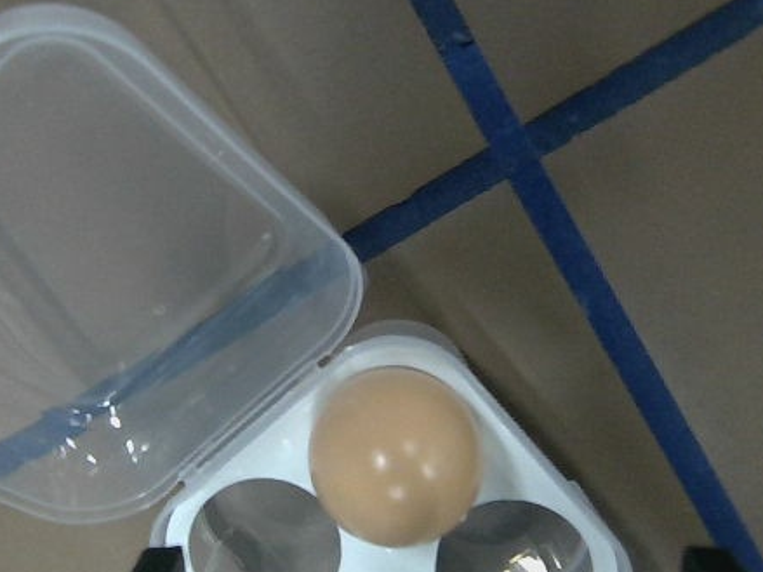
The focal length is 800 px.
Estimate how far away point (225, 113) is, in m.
0.223
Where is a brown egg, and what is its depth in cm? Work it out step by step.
Pixel: (397, 470)
Endpoints: (395, 367), (395, 545)
Size in pixels = 545 − 367 = 178 px
Real size ≈ 4.1 cm
Depth = focal length × real size / size in pixels = 800 × 4.1 / 178 = 18.4 cm
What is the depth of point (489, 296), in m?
0.228
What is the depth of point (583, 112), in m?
0.216
